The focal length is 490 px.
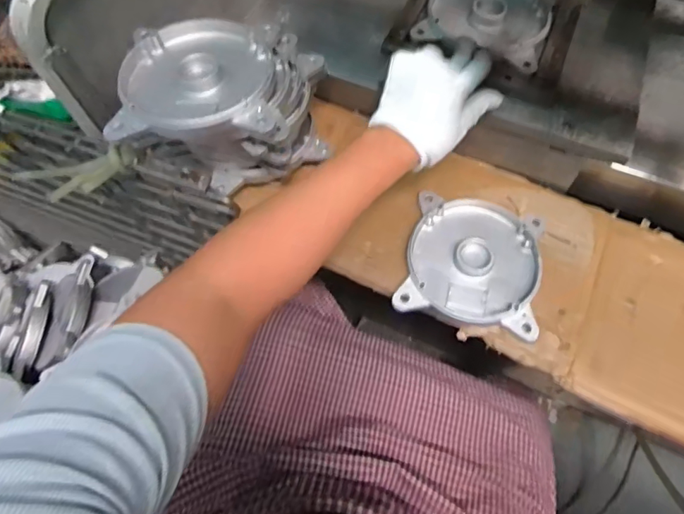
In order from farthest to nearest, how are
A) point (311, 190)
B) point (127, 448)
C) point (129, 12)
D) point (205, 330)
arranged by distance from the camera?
point (129, 12) > point (311, 190) > point (205, 330) > point (127, 448)

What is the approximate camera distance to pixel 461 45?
49.0cm

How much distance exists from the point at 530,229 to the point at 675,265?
0.161 meters

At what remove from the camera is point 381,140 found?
0.443 m

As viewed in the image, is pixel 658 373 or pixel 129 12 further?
pixel 129 12

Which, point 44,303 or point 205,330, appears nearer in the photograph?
point 205,330

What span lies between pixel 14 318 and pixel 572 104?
33.87 inches

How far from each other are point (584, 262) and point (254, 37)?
1.401ft

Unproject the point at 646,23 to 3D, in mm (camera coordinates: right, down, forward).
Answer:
(383, -291, 551)

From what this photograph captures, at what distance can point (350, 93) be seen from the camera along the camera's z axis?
60.9 cm

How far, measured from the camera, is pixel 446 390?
0.683 meters

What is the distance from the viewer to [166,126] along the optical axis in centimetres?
43.9

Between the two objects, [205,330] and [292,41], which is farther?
[292,41]

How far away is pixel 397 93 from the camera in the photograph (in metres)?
0.464

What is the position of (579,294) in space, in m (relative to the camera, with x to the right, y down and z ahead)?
(0.254, 0.039, 0.513)

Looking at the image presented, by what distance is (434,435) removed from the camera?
0.631 m

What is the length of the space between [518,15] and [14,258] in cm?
102.5

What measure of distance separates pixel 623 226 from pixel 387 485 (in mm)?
384

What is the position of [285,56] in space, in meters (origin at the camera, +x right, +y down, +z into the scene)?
(-0.059, -0.214, 0.508)

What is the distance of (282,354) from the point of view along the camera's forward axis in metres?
0.681

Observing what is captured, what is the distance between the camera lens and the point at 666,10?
76.6 cm

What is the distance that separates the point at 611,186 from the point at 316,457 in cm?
45.9

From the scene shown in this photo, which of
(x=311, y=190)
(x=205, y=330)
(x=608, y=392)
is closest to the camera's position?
(x=205, y=330)
